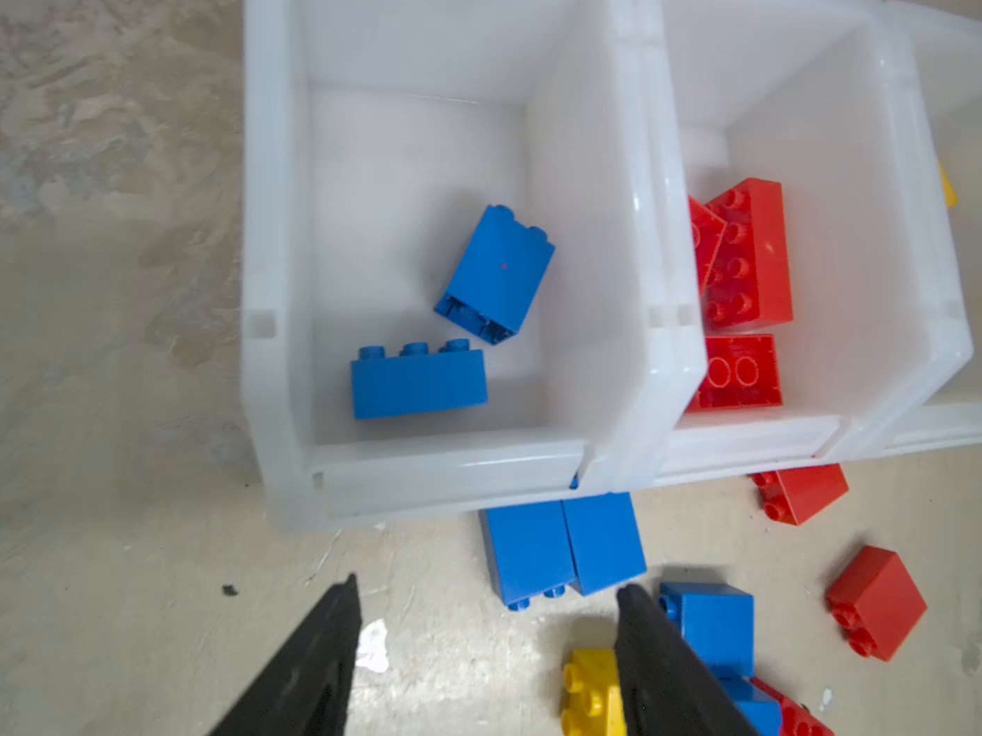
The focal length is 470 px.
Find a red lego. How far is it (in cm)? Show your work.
Pixel: (874, 598)
Opposite edges: (847, 638), (905, 568)
Size in pixels = sqrt((905 - 847)**2 + (638 - 568)**2) = 91 px
Actual size ~ 4.4 cm
Depth = focal length * actual size / size in pixels = 470 * 4.4 / 91 = 22.7 cm
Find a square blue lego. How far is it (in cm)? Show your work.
Pixel: (599, 520)
Opposite edges: (571, 548), (639, 536)
Size in pixels = sqrt((639 - 571)**2 + (548 - 536)**2) = 69 px
Actual size ~ 3.0 cm
Depth = focal length * actual size / size in pixels = 470 * 3.0 / 69 = 20.4 cm
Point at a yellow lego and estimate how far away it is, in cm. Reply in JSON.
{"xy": [594, 715], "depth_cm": 17.5}
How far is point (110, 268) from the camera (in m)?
0.176
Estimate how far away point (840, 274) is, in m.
0.203
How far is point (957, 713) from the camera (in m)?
0.251
